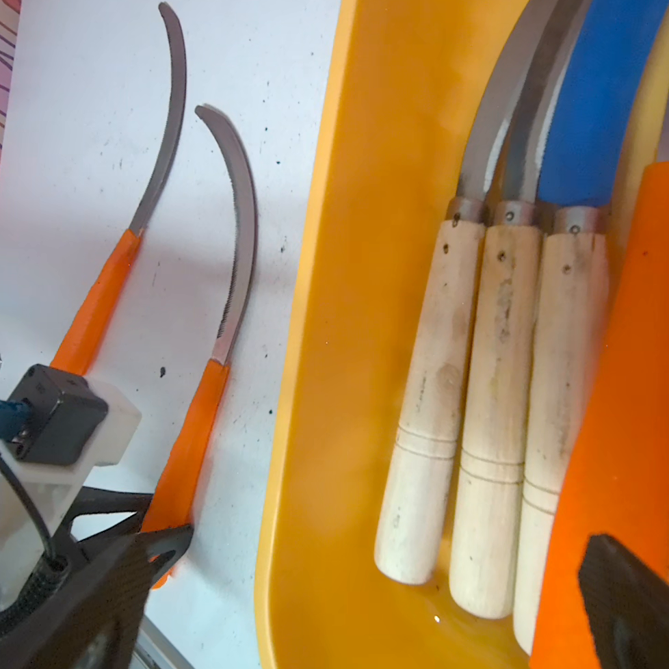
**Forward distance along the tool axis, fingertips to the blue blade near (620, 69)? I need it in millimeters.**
114

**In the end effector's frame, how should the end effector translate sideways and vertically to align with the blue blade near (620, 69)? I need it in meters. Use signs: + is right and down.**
(0.085, -0.084)

